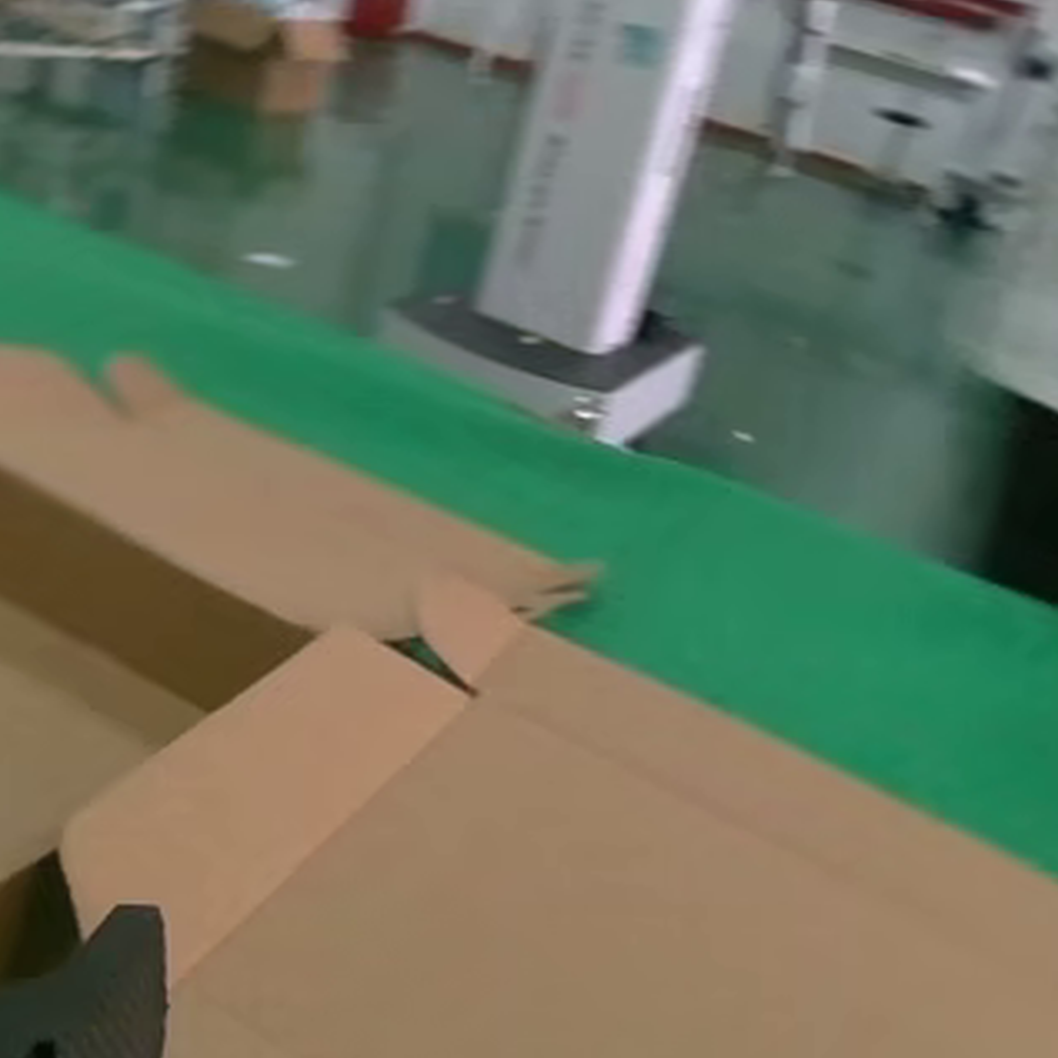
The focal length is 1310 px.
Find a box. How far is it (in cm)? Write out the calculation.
Location: (255, 58)
Opposite edges: (192, 41), (331, 76)
Size in pixels = sqrt((331 - 192)**2 + (76 - 41)**2) = 143 px
Actual size ~ 61.7 cm
Depth = focal length * actual size / size in pixels = 1310 * 61.7 / 143 = 565.2 cm
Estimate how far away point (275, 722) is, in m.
0.382
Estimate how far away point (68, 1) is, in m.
5.404
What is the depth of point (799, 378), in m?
3.840
